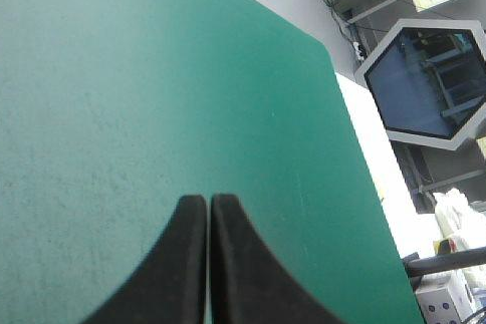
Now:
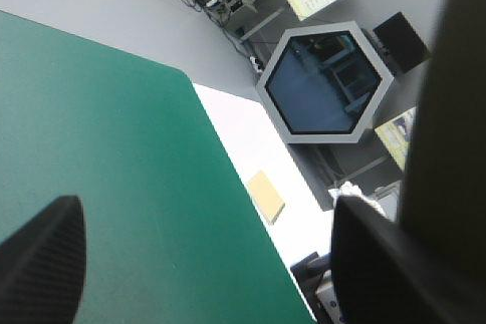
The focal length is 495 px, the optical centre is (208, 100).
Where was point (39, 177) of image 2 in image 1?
[215, 122]
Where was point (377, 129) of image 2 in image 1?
[479, 140]
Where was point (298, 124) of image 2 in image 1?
[392, 120]
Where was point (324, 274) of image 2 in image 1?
[424, 276]
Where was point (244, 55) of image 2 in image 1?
[348, 39]
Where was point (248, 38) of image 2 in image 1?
[355, 22]
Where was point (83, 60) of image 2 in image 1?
[248, 18]
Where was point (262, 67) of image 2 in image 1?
[365, 55]
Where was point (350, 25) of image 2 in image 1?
[474, 24]
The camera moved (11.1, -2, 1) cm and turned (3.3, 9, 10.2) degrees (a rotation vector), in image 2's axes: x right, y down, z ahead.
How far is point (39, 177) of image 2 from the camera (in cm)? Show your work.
In image 1: (215, 122)
Lens distortion: small
Corrected for the turn = (215, 122) rotated by (-3.3, -9, -10.2) degrees = (143, 156)
Shift in x = 143 - 39 = 104 px
Pixels from centre = 143 - 208 = -65 px
Depth = (focal length × move right - pixels from centre × move ahead) / shift = (495 × 11.1 - (-65) × 1) / 104 = (5494.5 - (-65)) / 104 = 5559.5 / 104 = 53.5 cm
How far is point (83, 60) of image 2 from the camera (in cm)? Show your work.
In image 1: (248, 18)
Lens distortion: small
Corrected for the turn = (248, 18) rotated by (-3.3, -9, -10.2) degrees = (158, 48)
Shift in x = 158 - 83 = 75 px
Pixels from centre = 158 - 208 = -50 px
Depth = (focal length × move right - pixels from centre × move ahead) / shift = (495 × 11.1 - (-50) × 1) / 75 = (5494.5 - (-50)) / 75 = 5544.5 / 75 = 73.9 cm
